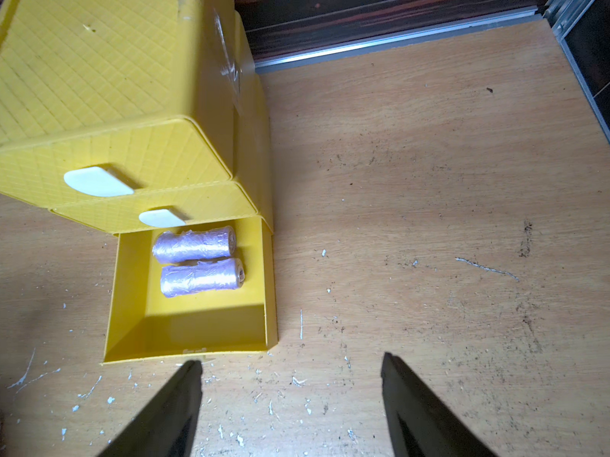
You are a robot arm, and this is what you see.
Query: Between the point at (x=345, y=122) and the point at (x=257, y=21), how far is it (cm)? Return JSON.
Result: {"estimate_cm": 21.7}
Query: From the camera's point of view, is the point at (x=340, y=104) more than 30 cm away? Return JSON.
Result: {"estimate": true}
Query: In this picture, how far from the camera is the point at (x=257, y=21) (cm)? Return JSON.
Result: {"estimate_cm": 41.2}
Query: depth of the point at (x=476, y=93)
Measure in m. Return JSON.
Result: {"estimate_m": 0.389}
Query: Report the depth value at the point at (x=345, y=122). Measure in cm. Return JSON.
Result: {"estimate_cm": 39.6}
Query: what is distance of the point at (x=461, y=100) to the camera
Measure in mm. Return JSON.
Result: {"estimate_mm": 388}
